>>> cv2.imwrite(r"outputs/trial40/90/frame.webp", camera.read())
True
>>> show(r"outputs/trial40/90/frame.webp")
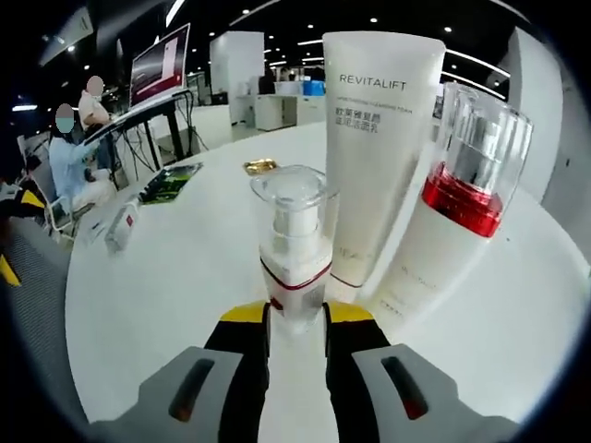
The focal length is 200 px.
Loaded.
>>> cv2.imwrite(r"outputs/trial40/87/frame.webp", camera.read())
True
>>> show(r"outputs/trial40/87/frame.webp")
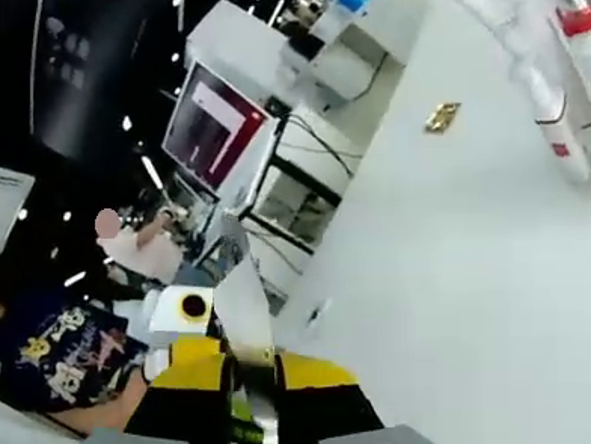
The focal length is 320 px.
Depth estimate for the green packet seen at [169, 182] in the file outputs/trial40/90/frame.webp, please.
About 34.0 centimetres from the camera.
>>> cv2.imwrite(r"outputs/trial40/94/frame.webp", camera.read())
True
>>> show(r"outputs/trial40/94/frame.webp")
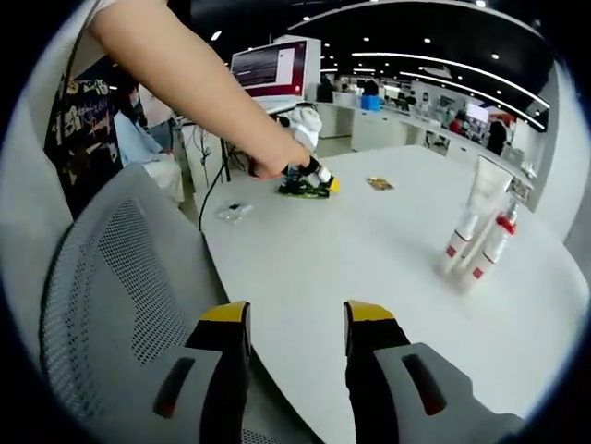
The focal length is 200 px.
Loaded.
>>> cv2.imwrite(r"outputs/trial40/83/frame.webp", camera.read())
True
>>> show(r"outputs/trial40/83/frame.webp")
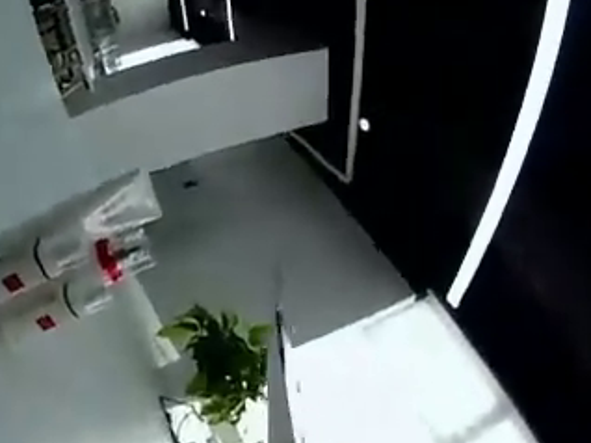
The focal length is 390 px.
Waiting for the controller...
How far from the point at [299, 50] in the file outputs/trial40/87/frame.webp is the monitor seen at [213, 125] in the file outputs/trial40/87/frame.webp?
They're about 340.4 centimetres apart.
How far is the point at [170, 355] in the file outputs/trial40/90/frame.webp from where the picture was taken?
It's 10.7 centimetres away.
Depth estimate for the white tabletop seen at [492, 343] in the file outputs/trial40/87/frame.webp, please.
21.1 centimetres from the camera.
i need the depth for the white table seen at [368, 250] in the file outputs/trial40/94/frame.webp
Depth: 30.2 centimetres.
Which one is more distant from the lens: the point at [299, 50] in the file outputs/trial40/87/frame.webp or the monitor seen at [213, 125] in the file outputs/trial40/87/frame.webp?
I'd go with the point at [299, 50] in the file outputs/trial40/87/frame.webp.
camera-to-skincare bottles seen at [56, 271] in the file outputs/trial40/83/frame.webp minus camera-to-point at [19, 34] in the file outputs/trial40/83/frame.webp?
Depth difference is -32.8 centimetres.
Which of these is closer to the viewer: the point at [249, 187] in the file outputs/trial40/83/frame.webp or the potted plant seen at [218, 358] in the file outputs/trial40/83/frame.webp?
The potted plant seen at [218, 358] in the file outputs/trial40/83/frame.webp is the nearer one.
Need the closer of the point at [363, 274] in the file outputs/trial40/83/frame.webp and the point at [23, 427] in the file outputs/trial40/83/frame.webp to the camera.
Pretty sure it's the point at [23, 427] in the file outputs/trial40/83/frame.webp.
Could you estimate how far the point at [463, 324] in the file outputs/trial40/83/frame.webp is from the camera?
Approximately 270.2 centimetres.
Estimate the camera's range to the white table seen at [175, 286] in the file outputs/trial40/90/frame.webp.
Around 16.3 centimetres.
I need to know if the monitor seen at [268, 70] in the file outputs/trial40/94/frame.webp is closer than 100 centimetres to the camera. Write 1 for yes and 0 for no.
1
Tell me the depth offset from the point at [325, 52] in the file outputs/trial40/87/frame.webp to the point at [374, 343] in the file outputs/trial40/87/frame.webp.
Estimated -304.6 centimetres.
